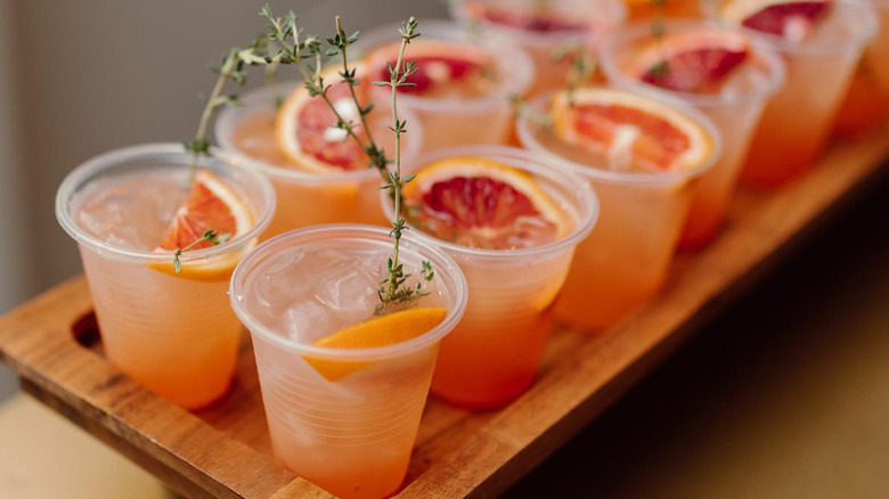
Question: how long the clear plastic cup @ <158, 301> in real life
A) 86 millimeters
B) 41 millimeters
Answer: A

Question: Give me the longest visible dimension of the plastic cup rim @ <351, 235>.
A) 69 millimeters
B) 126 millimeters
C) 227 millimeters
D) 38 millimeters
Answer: A

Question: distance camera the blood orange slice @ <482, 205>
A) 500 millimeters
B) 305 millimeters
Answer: A

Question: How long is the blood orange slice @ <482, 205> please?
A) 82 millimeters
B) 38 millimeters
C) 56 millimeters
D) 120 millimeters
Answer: C

